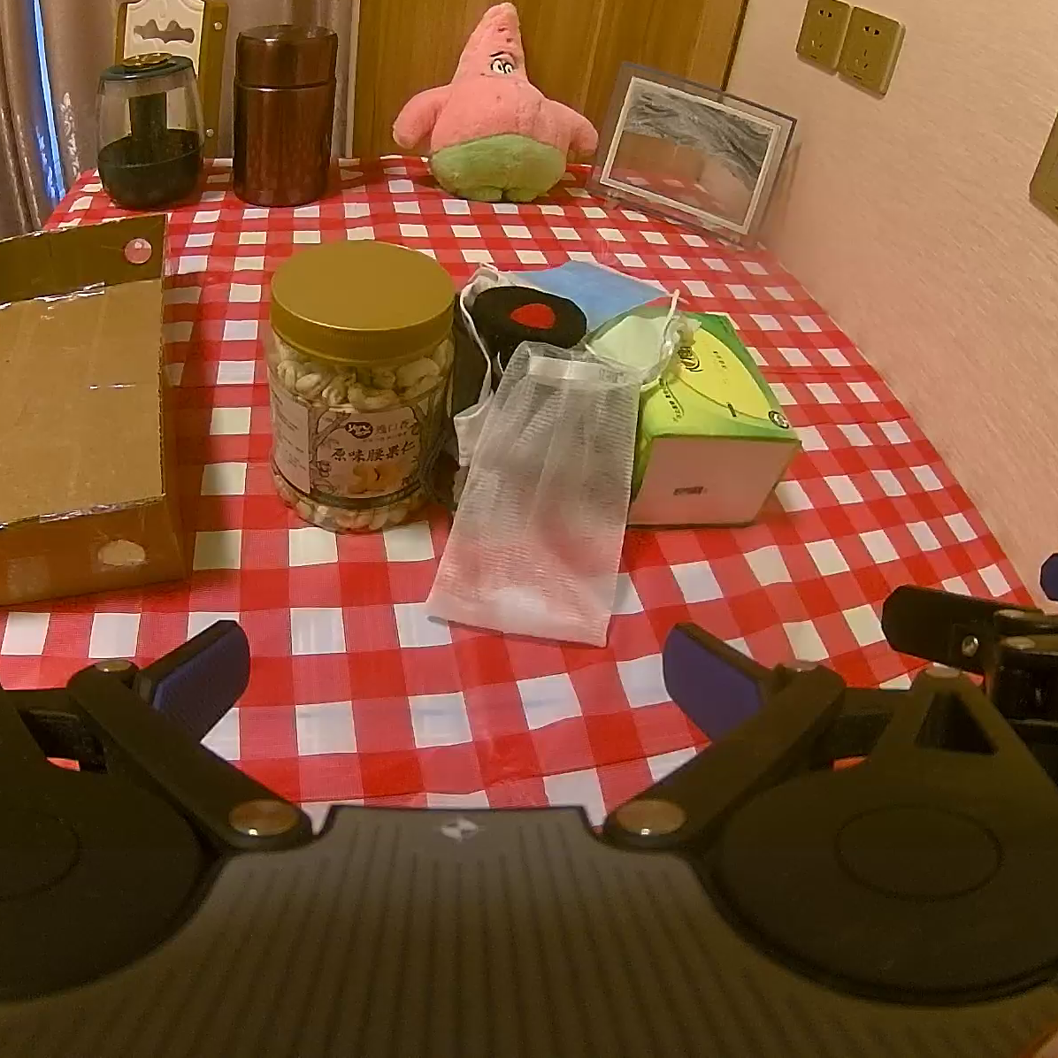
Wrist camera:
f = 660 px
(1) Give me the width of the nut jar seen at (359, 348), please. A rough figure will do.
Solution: About 9 cm.
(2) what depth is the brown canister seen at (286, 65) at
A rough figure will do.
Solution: About 56 cm.
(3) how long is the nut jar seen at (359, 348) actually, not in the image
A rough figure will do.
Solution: About 16 cm.
